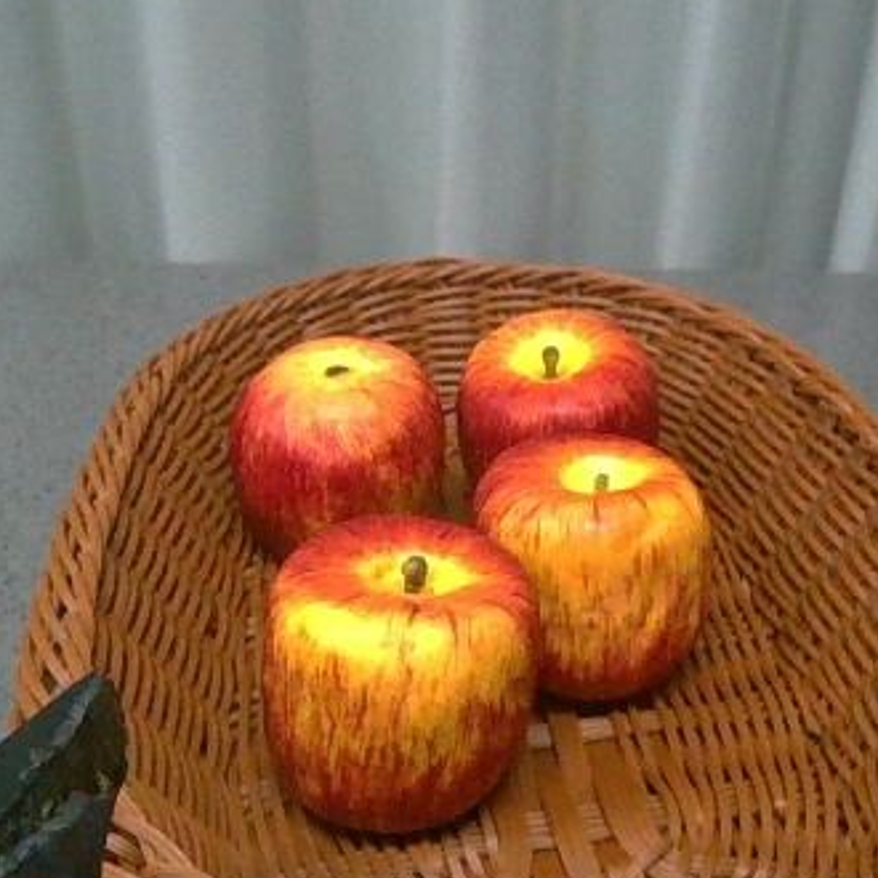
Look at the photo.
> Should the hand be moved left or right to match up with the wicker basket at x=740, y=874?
right
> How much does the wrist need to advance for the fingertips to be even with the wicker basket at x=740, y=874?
approximately 8.8 cm
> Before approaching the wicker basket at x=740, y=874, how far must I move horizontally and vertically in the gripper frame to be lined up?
right: 5.8 cm, down: 13.7 cm
